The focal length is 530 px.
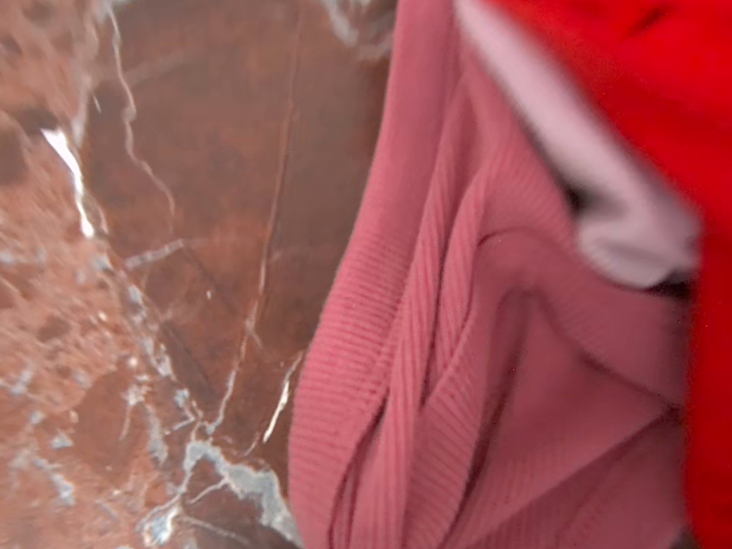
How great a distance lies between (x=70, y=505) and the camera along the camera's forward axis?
4.57 inches

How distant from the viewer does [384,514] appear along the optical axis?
9.1 centimetres

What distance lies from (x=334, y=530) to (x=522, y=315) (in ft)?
0.19

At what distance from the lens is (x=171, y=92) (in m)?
0.14

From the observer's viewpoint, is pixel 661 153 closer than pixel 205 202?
Yes

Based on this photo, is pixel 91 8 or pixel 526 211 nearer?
pixel 526 211

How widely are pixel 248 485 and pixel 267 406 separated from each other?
0.02m

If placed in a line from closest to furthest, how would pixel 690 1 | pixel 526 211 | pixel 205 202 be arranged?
pixel 690 1
pixel 526 211
pixel 205 202

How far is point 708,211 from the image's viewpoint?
9.0 cm

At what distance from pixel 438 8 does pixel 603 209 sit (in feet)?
0.21

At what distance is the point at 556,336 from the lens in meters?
0.12

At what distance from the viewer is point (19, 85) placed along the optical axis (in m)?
0.14

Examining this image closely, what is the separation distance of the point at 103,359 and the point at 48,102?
6.3 cm

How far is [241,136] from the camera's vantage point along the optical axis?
0.442 ft

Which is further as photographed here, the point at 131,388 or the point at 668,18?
the point at 131,388

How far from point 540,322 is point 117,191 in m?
0.10

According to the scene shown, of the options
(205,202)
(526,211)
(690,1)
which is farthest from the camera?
(205,202)

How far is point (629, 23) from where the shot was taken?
0.291ft

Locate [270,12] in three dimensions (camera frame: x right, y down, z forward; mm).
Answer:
(-25, -65, 142)

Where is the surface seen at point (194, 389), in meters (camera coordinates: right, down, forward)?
(-0.040, 0.025, 0.122)

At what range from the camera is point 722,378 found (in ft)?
0.32

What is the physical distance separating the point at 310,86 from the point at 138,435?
9.0cm

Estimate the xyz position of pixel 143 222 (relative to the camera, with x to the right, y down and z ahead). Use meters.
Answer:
(-0.054, -0.012, 0.129)
